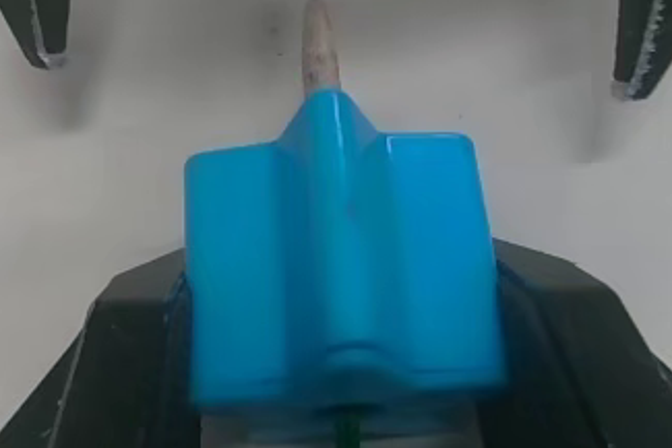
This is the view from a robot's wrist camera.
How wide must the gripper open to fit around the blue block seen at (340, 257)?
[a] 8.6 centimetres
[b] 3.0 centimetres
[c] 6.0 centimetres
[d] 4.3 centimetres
[b]
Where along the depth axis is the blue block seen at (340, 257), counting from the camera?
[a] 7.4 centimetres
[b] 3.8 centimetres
[a]
